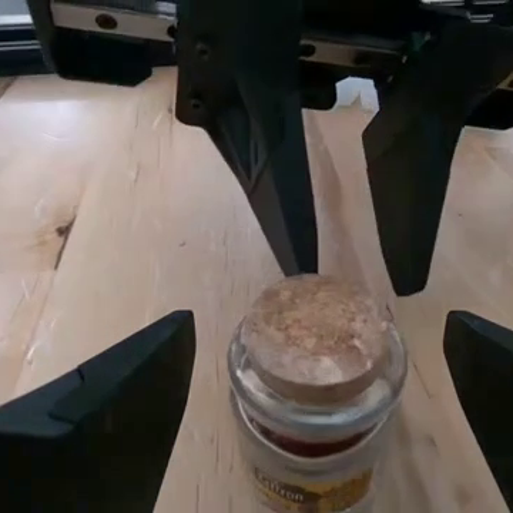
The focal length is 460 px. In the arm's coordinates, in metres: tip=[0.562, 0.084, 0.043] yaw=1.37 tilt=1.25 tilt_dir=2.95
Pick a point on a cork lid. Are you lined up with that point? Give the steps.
Cork lid: at (315, 322)
Where the gripper would land, going straight down: (324, 331)
Gap right in the picture ≈ -0.002 m
Gap up in the picture ≈ -0.010 m
Picture right, in the arm's axes = (cos(yaw), sin(yaw)) = (cos(1.37), sin(1.37)) = (0.199, 0.980)
Picture up, in the arm's axes = (-sin(yaw), cos(yaw)) = (-0.980, 0.199)
Move = gap right × picture right + gap up × picture up = -0.002 × (0.199, 0.980) + (-0.010) × (-0.980, 0.199) = (0.009, -0.004) m
Target = tip + move = (0.562, 0.084) + (0.009, -0.004) = (0.571, 0.080) m
Length of the move = √(0.009² + (-0.004)²) = 0.010 m
Lined up (within 0.02 m)? 0.010 < 0.02, so yes
